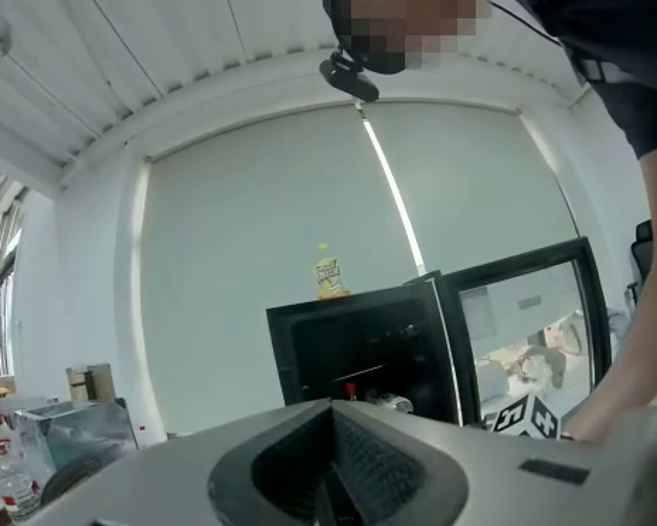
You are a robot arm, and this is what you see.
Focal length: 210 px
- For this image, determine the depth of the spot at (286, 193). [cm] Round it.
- I'd estimate 134 centimetres.
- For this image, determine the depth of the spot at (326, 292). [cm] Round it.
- I'd estimate 64 centimetres.
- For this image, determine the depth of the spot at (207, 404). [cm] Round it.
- I'd estimate 102 centimetres.
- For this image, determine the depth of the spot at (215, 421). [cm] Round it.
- I'd estimate 99 centimetres.
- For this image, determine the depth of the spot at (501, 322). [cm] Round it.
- I'd estimate 40 centimetres.
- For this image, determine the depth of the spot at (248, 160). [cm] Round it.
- I'd estimate 143 centimetres.
